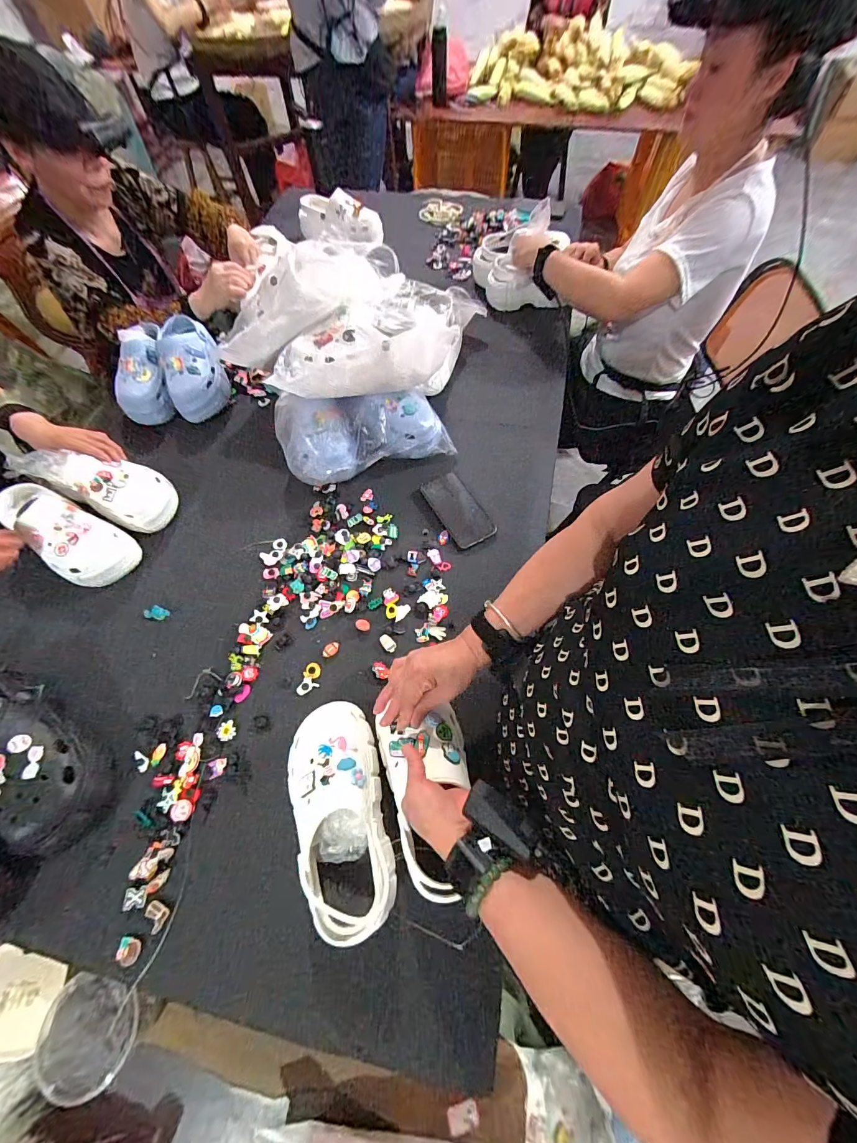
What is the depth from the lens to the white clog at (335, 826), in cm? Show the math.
Opposite edges: (318, 707), (360, 944)
Physical size parallel to the image plane ≈ 29.7 cm
Size in pixels = √((360 − 318)² + (944 − 707)²) = 241 px
Focal length ≈ 390 px
Depth = focal length × physical size / size in pixels = 390 × 29.7 / 241 = 48.1 cm
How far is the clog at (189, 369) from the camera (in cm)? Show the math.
Opposite edges: (174, 316), (209, 420)
Physical size parallel to the image plane ≈ 23.6 cm
Size in pixels = √((209 − 174)² + (420 − 316)²) = 110 px
Depth = focal length × physical size / size in pixels = 390 × 23.6 / 110 = 83.7 cm
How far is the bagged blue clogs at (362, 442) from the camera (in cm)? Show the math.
Opposite edges: (276, 439), (450, 437)
Physical size parallel to the image plane ≈ 33.3 cm
Size in pixels = √((450 − 276)² + (439 − 437)²) = 174 px
Depth = focal length × physical size / size in pixels = 390 × 33.3 / 174 = 74.6 cm
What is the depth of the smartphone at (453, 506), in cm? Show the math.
Opposite edges: (436, 477), (482, 543)
Physical size parallel to the image plane ≈ 15.3 cm
Size in pixels = √((482 − 436)² + (543 − 477)²) = 80 px
Depth = focal length × physical size / size in pixels = 390 × 15.3 / 80 = 74.6 cm
